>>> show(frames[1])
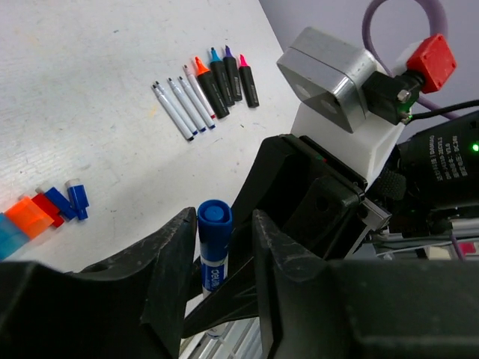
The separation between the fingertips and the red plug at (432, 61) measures four inches.
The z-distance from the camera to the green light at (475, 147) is six inches.
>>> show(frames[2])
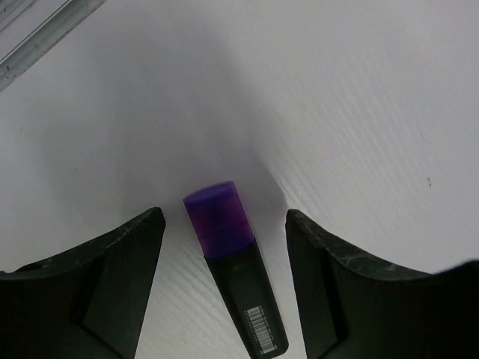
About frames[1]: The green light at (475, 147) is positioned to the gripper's right.
